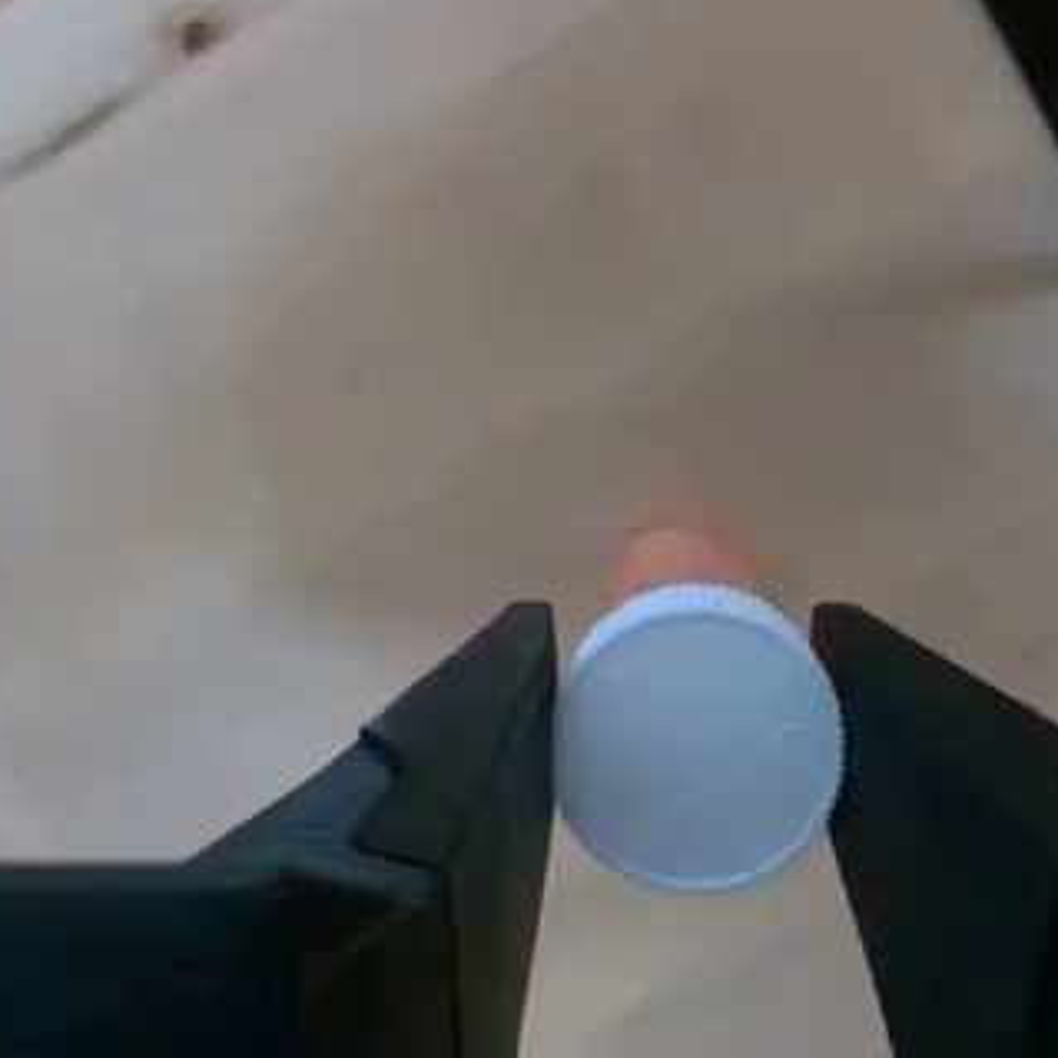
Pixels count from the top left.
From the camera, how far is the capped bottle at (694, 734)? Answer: 3.6 in or so.
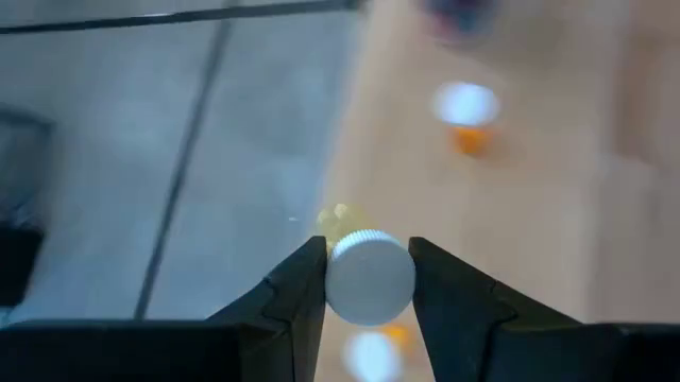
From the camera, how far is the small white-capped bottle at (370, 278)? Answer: 3.6 in or so.
